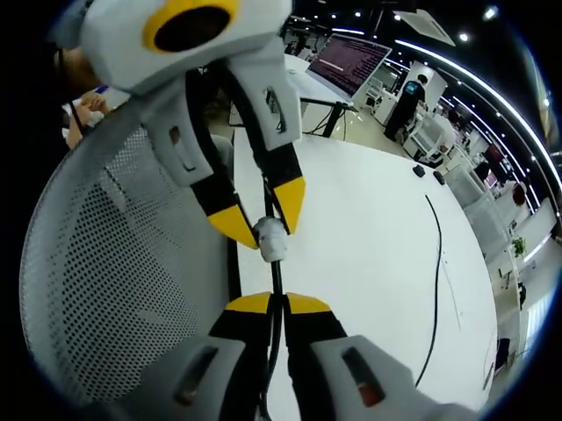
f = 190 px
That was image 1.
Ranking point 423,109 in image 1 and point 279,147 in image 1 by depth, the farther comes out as point 423,109 in image 1.
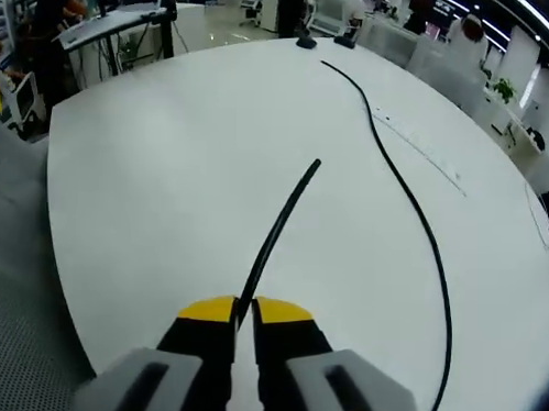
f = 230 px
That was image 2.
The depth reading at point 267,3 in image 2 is 2784 mm.
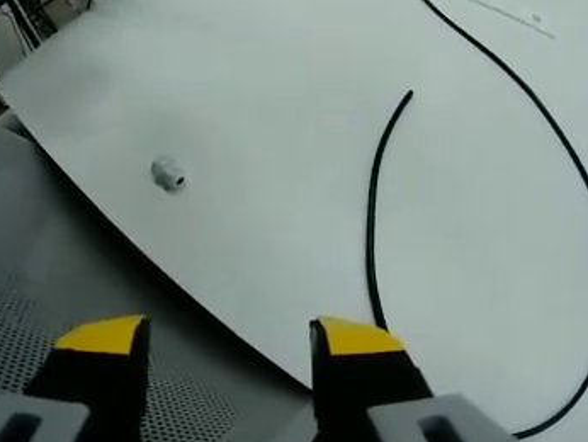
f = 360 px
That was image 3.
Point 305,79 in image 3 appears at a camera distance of 362 mm.
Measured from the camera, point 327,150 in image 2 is 324 mm away.
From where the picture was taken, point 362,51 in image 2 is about 758 mm away.
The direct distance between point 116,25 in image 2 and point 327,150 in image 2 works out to 527 mm.
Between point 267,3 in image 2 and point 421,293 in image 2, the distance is 4294 mm.
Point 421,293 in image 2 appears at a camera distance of 211 mm.
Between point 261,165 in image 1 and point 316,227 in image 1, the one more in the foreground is point 261,165 in image 1.
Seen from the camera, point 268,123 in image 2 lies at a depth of 343 mm.
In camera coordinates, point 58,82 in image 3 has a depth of 397 mm.
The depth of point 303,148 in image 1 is 497 mm.
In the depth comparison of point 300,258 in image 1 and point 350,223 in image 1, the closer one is point 300,258 in image 1.
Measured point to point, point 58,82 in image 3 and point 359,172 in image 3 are 422 mm apart.
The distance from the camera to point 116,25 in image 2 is 307 mm.
